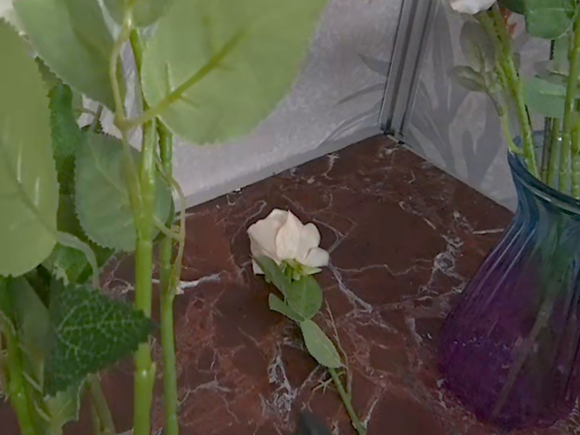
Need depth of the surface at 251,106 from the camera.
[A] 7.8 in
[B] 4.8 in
B
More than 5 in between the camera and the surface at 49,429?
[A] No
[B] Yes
B
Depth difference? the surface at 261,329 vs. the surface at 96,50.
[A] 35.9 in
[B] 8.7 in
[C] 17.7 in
C
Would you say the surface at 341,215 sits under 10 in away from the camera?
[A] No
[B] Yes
A
